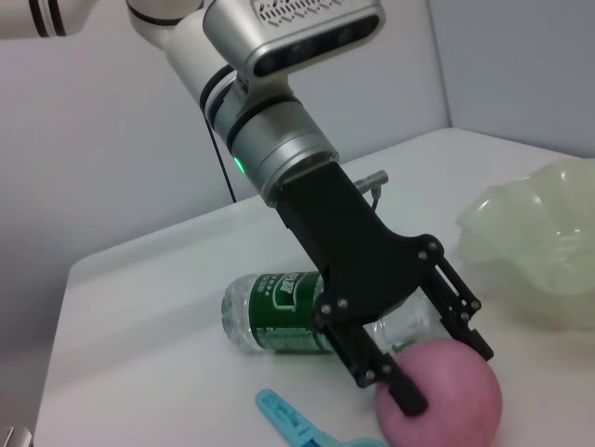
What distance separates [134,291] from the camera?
24.68 inches

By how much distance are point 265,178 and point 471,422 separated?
170 millimetres

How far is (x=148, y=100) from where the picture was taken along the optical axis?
0.777m

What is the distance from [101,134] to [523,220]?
0.563 m

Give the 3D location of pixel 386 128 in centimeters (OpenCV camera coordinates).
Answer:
(12.8, -15.0, 87.3)

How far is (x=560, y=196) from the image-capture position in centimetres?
48.1

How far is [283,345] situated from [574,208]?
269mm

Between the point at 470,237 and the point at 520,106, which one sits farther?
the point at 520,106

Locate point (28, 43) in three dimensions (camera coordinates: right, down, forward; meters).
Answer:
(-0.345, -0.228, 0.713)

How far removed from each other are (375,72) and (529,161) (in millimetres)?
279

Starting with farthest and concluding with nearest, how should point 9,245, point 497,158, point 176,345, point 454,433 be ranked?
point 9,245
point 497,158
point 176,345
point 454,433

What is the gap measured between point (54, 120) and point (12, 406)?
0.444 meters

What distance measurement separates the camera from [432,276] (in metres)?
0.327

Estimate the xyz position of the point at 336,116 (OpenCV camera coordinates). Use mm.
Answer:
(49, -163, 850)

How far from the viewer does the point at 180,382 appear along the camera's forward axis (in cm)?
44.3

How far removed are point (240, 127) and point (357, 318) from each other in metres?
0.135

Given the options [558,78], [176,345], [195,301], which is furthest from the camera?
[558,78]

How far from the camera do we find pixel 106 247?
0.823m

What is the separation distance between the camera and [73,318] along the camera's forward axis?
0.606 meters

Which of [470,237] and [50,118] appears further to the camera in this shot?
[50,118]

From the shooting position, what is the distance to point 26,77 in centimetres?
72.7

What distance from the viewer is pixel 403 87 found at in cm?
85.6

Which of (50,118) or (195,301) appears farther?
(50,118)
